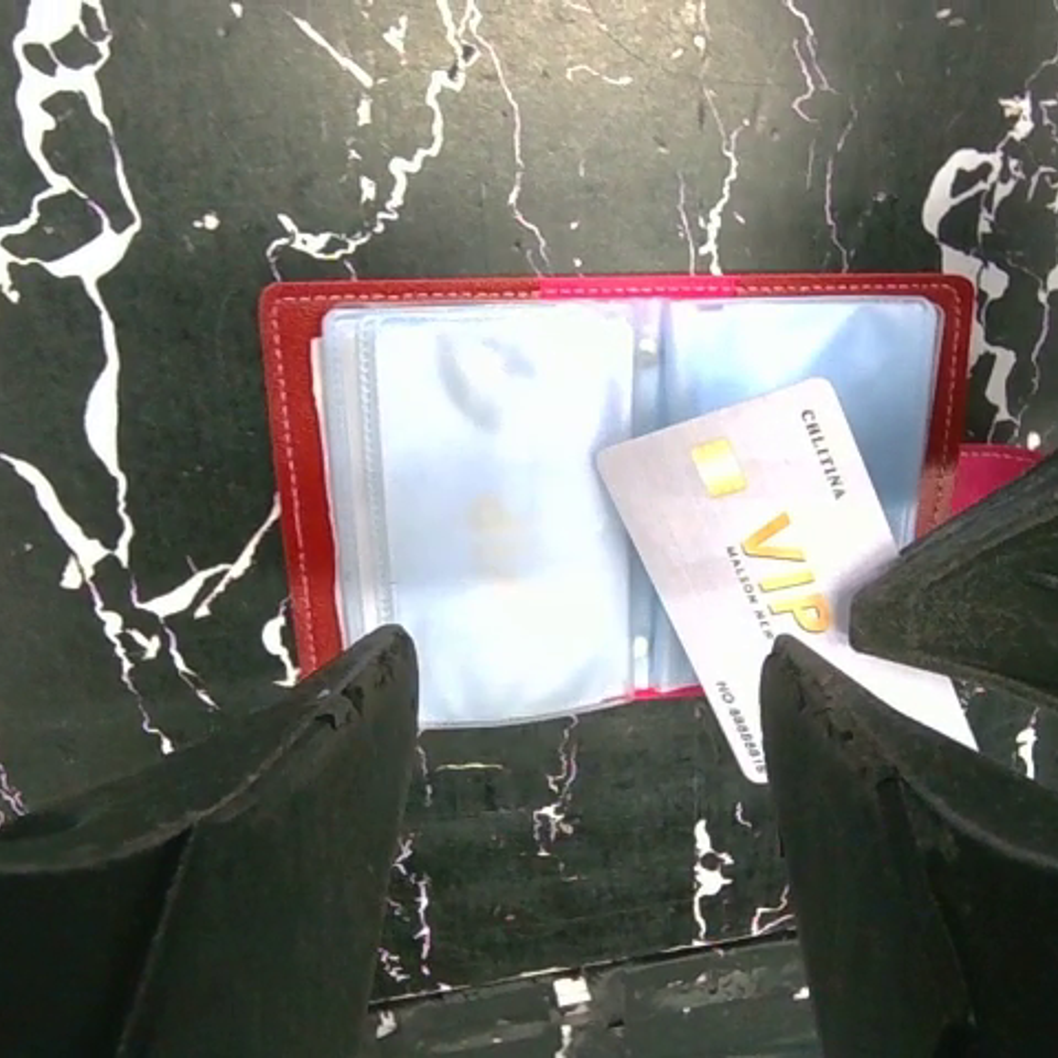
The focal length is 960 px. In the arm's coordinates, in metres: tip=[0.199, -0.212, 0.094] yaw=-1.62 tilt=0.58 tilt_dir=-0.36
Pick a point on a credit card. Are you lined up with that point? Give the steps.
Credit card: pixel (741, 552)
Spot straight below the gripper: (529, 524)
Gap right in the picture ~ 0.042 m
Gap up in the picture ~ -0.002 m
Picture right, in the arm's axes = (cos(yaw), sin(yaw)) = (cos(-1.62), sin(-1.62)) = (-0.049, -0.999)
Picture up, in the arm's axes = (-sin(yaw), cos(yaw)) = (0.999, -0.049)
Move = gap right * picture right + gap up * picture up = 0.042 * (-0.049, -0.999) + (-0.002) * (0.999, -0.049) = (-0.004, -0.042) m
Target = tip + move = (0.199, -0.212) + (-0.004, -0.042) = (0.195, -0.254) m
Length of the move = sqrt((-0.004)**2 + (-0.042)**2) = 0.042 m
Lined up (within 0.02 m)? 0.042 >= 0.02, so no
